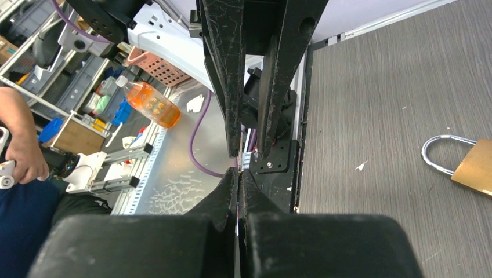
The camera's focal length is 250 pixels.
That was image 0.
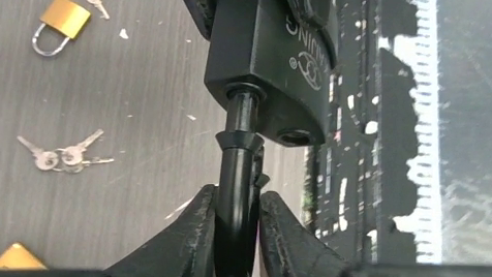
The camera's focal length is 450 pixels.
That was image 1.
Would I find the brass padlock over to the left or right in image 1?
Left
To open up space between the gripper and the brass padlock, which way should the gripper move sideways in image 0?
Left
